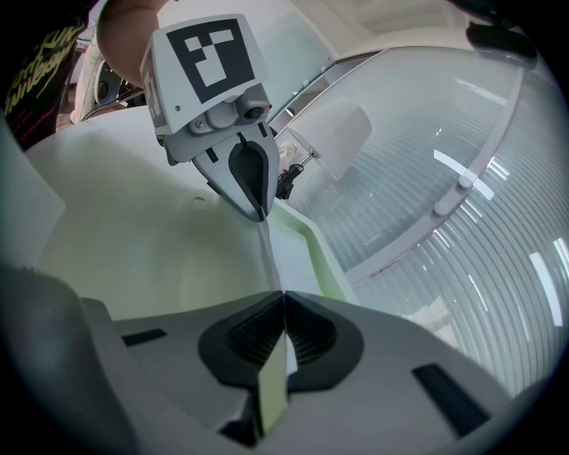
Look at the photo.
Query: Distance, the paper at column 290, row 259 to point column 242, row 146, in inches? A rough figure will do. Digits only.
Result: 7
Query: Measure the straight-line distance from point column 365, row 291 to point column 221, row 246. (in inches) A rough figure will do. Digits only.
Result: 12
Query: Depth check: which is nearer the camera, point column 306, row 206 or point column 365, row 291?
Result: point column 365, row 291
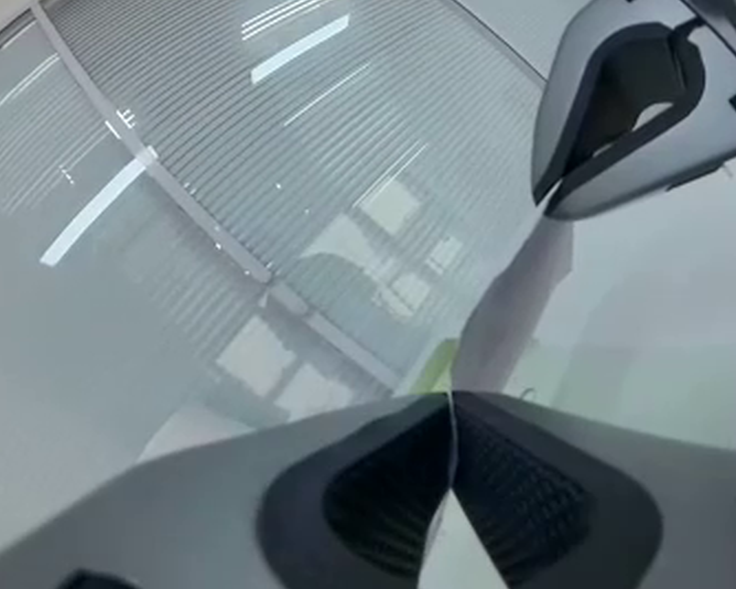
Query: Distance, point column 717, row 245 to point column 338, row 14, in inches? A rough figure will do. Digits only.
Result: 39
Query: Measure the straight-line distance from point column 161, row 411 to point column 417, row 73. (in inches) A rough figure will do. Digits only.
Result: 37
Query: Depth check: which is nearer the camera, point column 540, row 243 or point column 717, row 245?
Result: point column 540, row 243
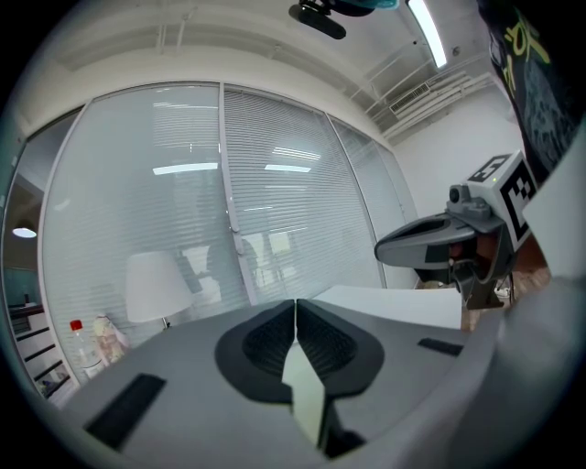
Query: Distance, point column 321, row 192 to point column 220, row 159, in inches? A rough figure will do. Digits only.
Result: 23
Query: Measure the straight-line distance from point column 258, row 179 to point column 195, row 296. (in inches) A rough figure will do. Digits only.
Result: 22
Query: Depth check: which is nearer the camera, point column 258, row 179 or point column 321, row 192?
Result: point column 258, row 179
